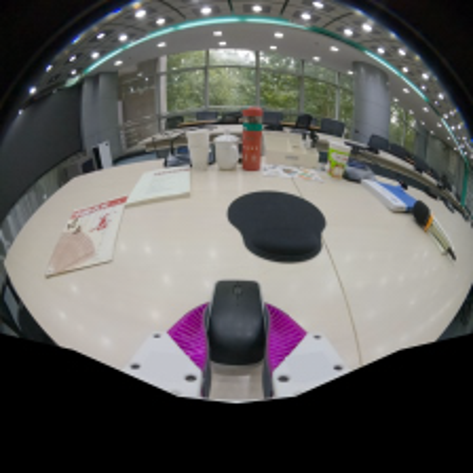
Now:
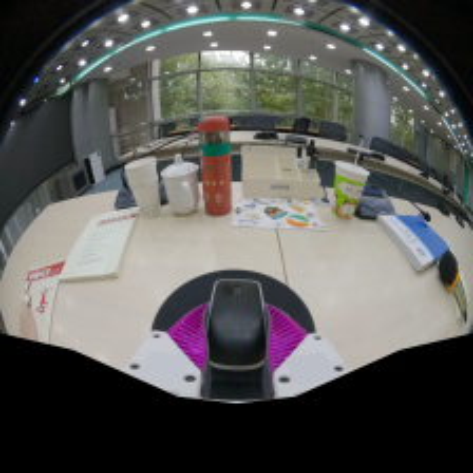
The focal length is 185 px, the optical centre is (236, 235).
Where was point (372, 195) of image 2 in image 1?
[358, 168]
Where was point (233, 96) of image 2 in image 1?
[236, 92]
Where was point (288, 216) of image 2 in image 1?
[298, 173]
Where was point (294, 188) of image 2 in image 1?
[301, 159]
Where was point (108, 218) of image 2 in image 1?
[163, 171]
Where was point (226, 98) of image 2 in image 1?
[229, 94]
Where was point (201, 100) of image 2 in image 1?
[208, 95]
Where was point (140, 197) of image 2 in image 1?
[195, 155]
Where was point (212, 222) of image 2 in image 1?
[248, 173]
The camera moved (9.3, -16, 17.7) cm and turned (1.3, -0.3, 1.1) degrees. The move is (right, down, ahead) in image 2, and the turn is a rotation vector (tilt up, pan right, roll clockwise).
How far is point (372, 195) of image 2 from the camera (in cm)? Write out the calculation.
Same point in image 1: (358, 168)
Lens distortion: too large to triangulate
Estimated depth ≈ 43.9 cm
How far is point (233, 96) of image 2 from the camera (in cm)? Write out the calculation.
Same point in image 1: (236, 92)
Lens distortion: too large to triangulate
Estimated depth ≈ 382.7 cm
